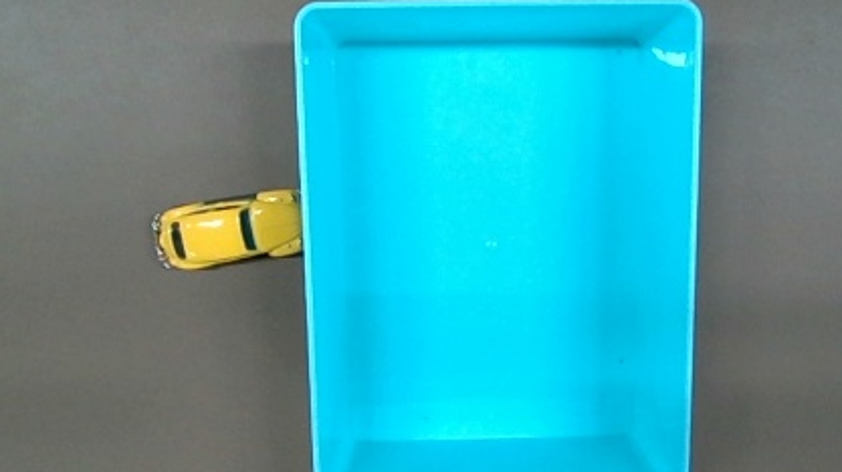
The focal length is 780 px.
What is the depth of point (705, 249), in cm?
57.1
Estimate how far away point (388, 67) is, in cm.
54.6
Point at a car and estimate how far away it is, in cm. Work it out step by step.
Position in the image: (225, 232)
Edges: (224, 200), (233, 262)
Size in the image = √((233 - 224)² + (262 - 200)²) = 63 px
Physical size ≈ 4.4 cm
Depth = focal length · physical size / size in the image = 780 · 4.4 / 63 = 54.5 cm
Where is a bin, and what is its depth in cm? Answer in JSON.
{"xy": [491, 370], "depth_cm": 57.9}
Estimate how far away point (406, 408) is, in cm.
58.3
